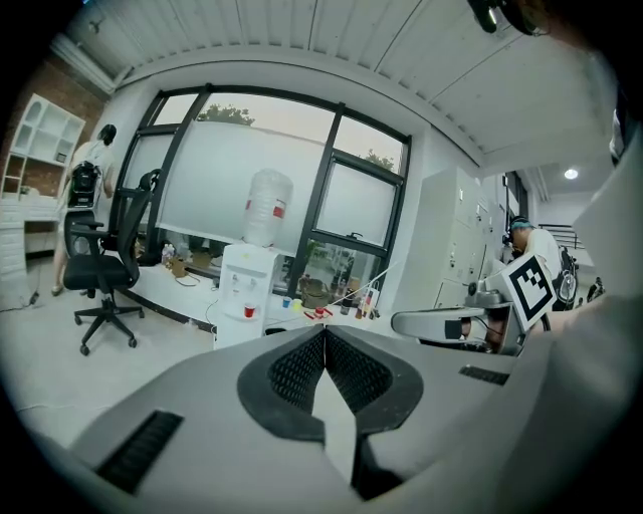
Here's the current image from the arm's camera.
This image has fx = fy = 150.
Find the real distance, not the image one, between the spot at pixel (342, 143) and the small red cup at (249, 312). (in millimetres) Approximately 1833 mm.
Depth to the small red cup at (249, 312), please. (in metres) Approximately 0.827 m.
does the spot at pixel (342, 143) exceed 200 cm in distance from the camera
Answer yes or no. No.
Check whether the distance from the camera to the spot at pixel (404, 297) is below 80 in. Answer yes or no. Yes.
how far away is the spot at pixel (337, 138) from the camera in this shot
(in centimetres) Approximately 143.3 cm.
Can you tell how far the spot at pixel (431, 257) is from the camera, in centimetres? Approximately 105.6 cm.
